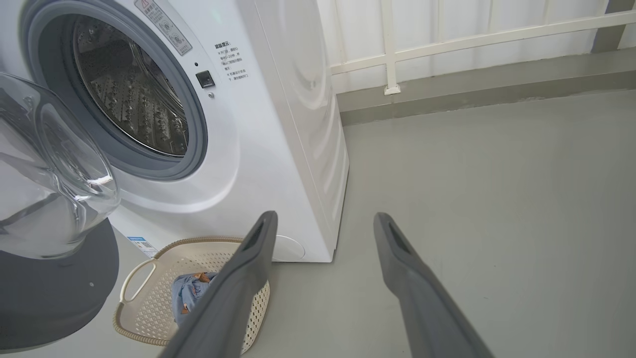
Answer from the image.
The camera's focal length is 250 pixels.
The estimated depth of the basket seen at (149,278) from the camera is 21in.
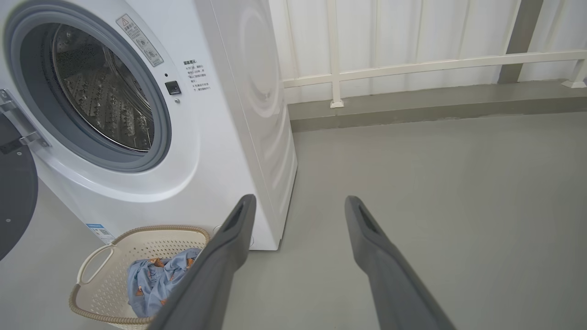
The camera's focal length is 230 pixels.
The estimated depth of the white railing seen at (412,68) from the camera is 42in.
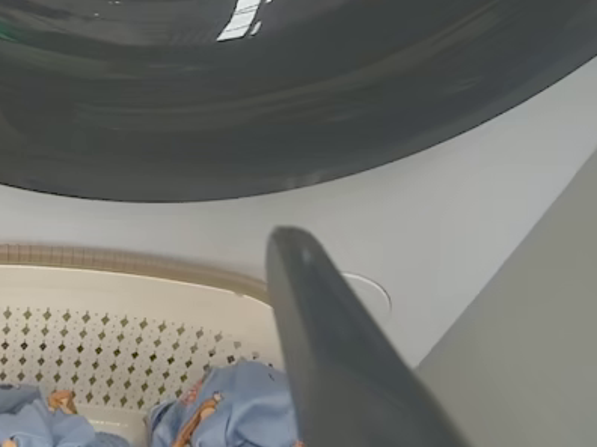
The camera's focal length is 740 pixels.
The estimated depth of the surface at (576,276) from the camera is 30in.
